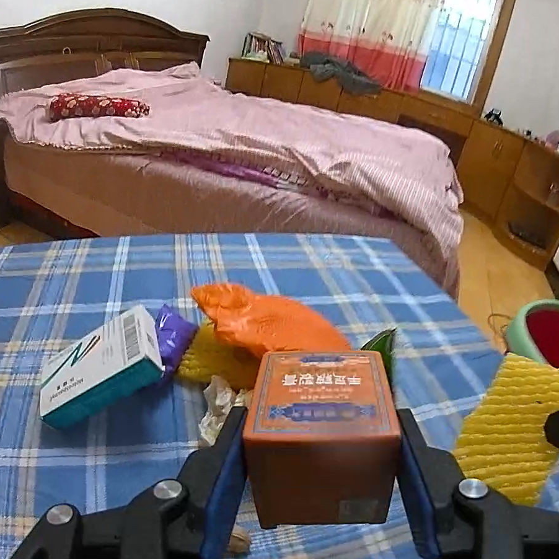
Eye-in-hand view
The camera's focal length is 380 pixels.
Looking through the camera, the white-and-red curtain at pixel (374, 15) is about 103 inches away.
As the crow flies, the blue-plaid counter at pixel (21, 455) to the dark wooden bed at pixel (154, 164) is 41 inches.
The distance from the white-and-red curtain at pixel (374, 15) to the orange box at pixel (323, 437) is 148 inches.
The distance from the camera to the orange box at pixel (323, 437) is 4 inches.
